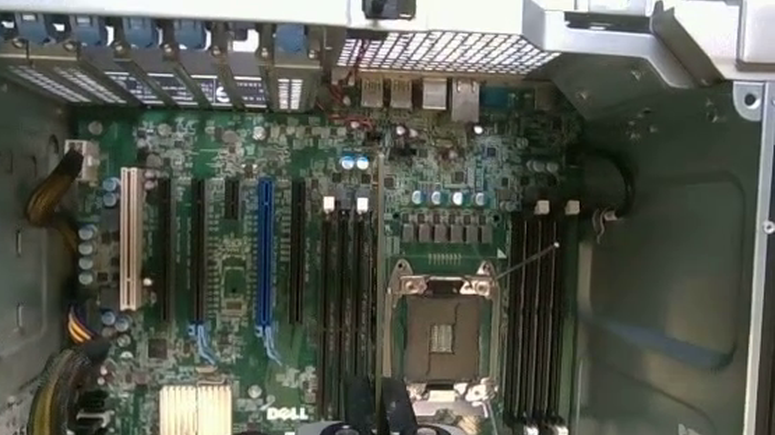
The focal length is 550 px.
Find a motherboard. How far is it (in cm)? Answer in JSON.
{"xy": [270, 255], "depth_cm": 34.1}
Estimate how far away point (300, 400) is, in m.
0.356
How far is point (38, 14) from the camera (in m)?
0.195
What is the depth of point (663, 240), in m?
0.287
